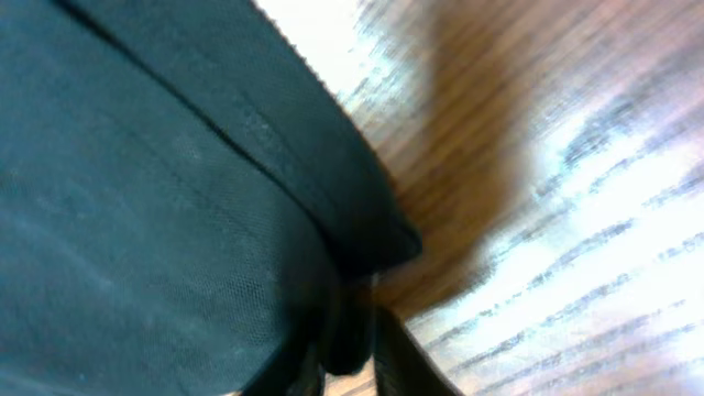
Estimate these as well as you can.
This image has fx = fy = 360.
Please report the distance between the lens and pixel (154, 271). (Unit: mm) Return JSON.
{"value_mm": 99}
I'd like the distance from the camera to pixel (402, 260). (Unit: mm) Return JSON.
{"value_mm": 83}
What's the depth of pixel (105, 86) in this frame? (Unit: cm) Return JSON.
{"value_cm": 7.7}
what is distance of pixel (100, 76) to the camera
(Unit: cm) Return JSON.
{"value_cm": 7.6}
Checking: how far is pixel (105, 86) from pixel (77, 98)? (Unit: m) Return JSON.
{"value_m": 0.008}
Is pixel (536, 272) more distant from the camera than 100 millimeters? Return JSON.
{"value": false}
